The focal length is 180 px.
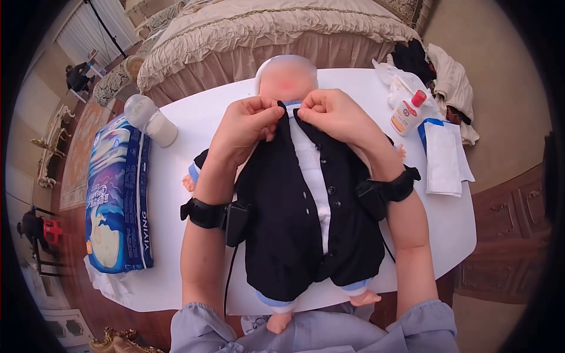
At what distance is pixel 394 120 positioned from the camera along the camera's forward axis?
1.131ft

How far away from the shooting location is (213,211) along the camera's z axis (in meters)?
0.221

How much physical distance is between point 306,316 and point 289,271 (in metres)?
0.160

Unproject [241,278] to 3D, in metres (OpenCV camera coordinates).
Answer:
(-0.070, 0.172, 0.268)

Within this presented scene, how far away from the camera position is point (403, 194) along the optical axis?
207 millimetres

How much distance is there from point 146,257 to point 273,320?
282 millimetres

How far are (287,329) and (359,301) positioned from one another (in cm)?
13.4

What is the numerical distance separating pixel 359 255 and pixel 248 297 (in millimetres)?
203

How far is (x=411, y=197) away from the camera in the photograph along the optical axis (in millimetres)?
215

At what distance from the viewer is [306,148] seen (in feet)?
0.810

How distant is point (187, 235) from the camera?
0.749 ft

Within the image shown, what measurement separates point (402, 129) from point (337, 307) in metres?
0.451

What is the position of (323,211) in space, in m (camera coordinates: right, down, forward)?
(0.049, 0.040, 0.209)

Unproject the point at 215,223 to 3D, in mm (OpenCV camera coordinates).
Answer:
(-92, 62, 227)

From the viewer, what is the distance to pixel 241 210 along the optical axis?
218 mm

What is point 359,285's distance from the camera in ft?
0.741

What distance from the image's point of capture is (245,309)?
0.266 meters
